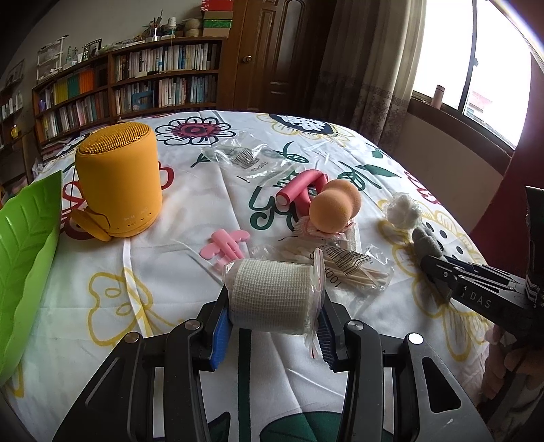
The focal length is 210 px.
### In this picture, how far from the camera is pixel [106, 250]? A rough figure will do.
Close to 13 centimeters.

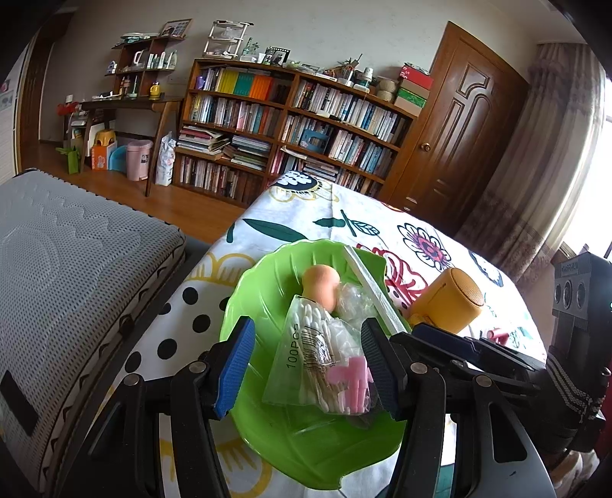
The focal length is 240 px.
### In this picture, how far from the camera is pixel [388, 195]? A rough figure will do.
Close to 170 centimeters.

